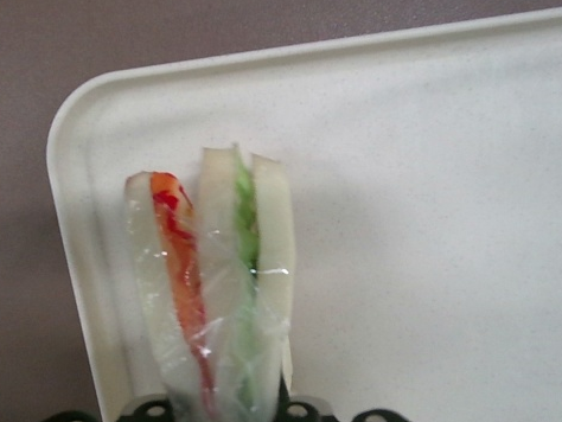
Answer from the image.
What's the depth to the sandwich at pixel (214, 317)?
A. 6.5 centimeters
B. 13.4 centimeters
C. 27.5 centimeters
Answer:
B
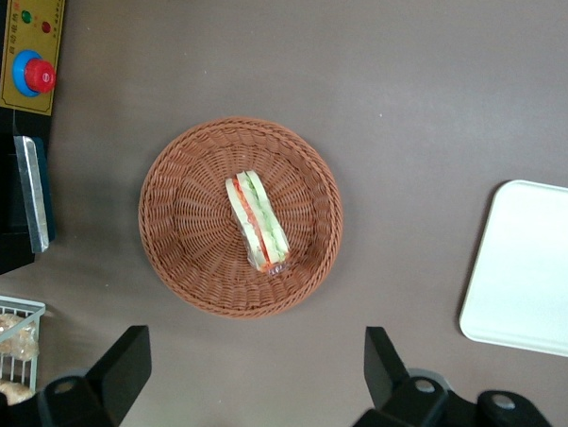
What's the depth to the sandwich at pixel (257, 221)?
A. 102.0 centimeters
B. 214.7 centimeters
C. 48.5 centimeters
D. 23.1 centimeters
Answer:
C
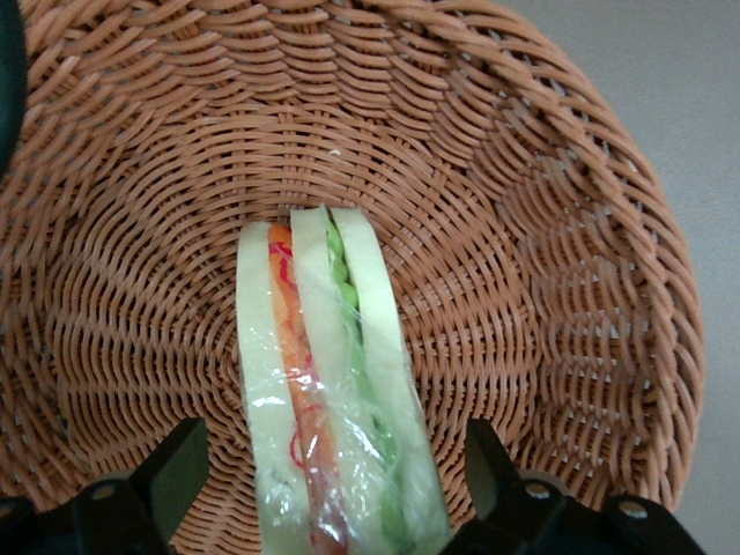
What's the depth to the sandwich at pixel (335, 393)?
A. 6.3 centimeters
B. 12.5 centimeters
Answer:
B
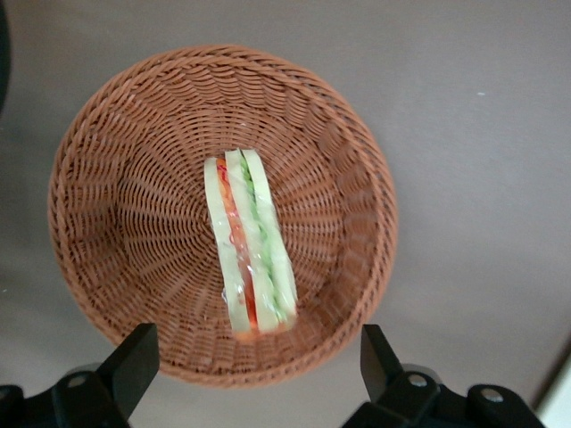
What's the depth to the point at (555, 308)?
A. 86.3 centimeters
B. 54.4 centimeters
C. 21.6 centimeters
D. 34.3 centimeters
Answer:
D
